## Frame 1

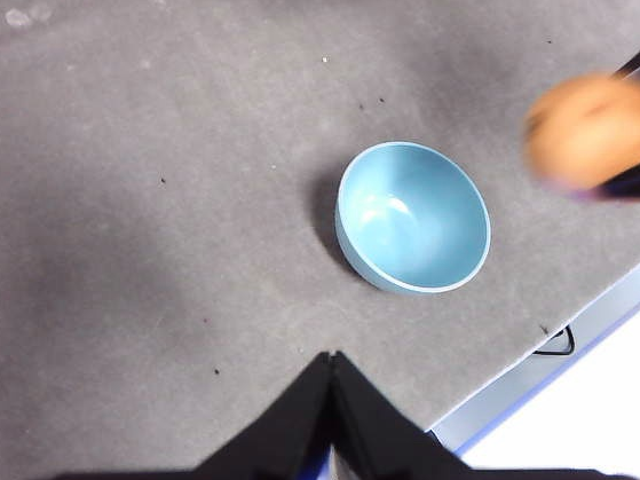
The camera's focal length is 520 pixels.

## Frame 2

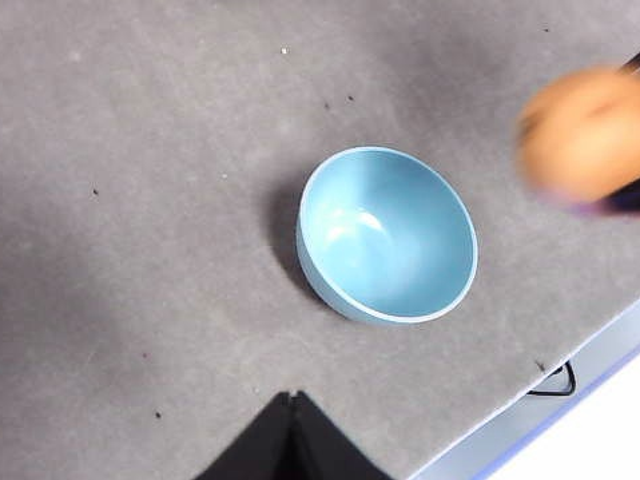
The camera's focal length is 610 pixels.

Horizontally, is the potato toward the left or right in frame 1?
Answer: right
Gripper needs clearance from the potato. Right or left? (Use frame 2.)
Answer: left
